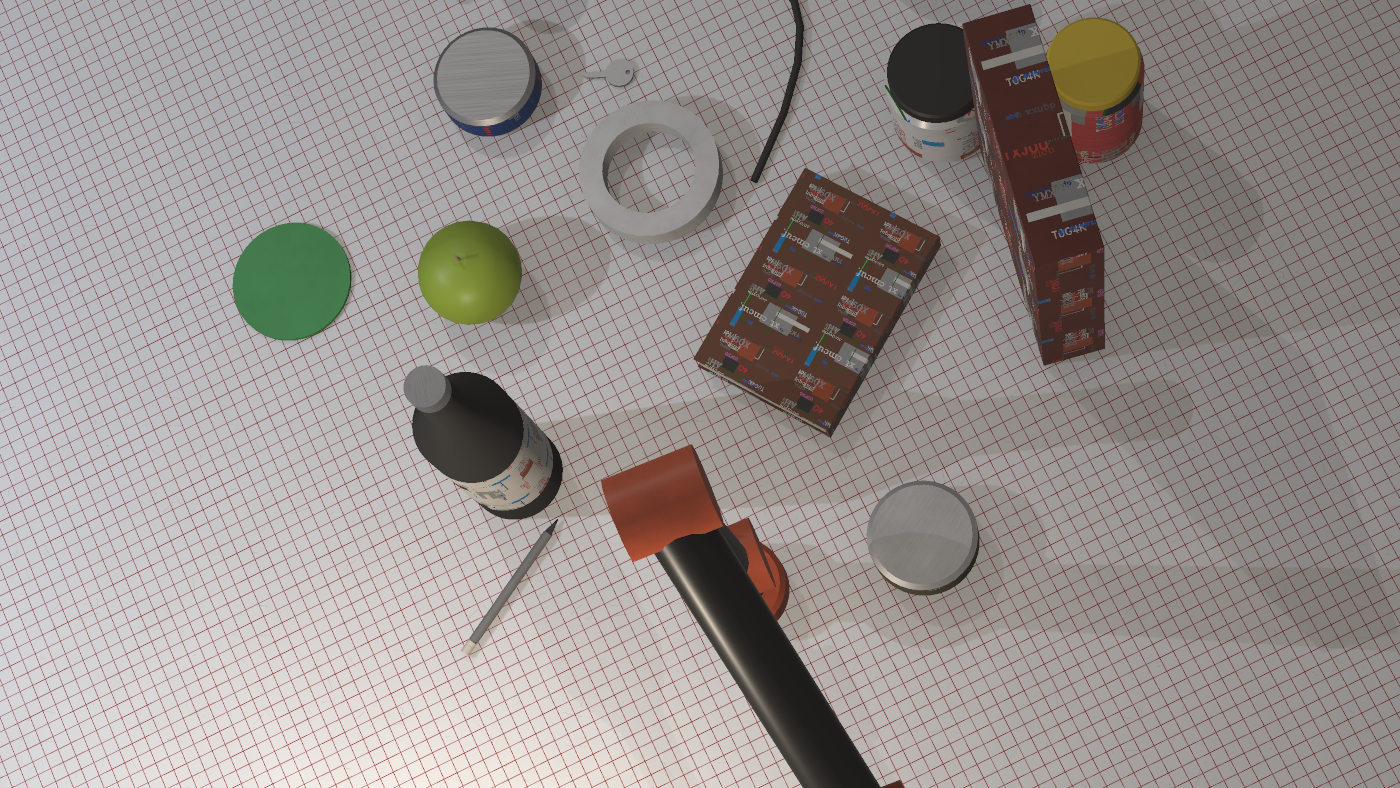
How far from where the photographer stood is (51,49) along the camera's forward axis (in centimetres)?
230.7

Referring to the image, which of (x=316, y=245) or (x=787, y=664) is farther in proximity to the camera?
(x=316, y=245)

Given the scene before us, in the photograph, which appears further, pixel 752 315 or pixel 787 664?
pixel 752 315

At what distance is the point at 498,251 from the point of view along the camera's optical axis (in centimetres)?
213.8

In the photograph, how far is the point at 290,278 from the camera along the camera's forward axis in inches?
87.57

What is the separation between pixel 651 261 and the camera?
2.19m

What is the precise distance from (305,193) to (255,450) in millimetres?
219

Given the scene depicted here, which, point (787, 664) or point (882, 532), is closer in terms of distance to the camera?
point (787, 664)

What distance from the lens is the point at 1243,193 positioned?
2129 millimetres

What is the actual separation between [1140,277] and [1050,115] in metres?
0.29

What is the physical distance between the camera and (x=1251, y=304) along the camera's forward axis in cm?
210.8

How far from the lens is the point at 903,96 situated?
2.08 m

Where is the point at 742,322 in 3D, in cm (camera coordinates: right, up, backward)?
(3.3, 5.6, -213.8)

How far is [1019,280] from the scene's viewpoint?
2.12 m

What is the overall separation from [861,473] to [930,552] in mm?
96

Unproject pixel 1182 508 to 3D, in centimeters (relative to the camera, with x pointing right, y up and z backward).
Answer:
(37.0, -8.8, -208.0)

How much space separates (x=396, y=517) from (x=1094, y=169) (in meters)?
0.62
